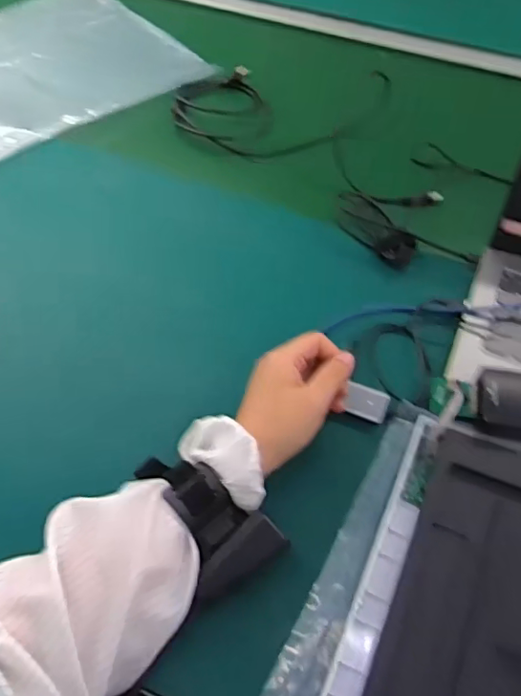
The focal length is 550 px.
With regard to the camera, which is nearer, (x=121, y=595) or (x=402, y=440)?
(x=121, y=595)

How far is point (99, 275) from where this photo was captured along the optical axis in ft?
2.039

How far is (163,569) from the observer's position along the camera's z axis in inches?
14.06

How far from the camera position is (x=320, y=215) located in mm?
595

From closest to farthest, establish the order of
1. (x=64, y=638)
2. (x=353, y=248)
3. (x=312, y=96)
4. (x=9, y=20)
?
1. (x=64, y=638)
2. (x=353, y=248)
3. (x=312, y=96)
4. (x=9, y=20)

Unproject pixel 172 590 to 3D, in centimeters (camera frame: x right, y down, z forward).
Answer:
(-5.6, 15.8, 36.2)

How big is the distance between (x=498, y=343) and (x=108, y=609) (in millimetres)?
374

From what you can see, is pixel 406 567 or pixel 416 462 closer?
pixel 406 567

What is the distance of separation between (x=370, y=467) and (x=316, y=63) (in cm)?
57.0

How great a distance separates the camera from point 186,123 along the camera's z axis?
718mm

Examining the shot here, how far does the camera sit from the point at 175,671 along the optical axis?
0.377 metres

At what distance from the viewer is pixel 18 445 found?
2.008 ft

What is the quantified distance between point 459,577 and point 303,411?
159 millimetres

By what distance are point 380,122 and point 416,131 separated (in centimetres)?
4.7

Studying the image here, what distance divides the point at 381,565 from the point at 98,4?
0.921 metres

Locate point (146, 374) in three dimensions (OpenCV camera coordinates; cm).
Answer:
(-12.8, 3.0, 63.9)

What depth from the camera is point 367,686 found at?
1.146ft

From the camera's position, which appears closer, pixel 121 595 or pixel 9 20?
pixel 121 595

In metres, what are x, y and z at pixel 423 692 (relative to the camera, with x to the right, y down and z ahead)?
(0.103, 0.217, 0.339)

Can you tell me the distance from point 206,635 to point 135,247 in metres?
0.405

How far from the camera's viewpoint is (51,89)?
75.8 cm

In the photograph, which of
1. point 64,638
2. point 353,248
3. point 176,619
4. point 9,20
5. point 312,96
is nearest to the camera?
point 64,638

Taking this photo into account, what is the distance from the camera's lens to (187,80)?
74.9cm
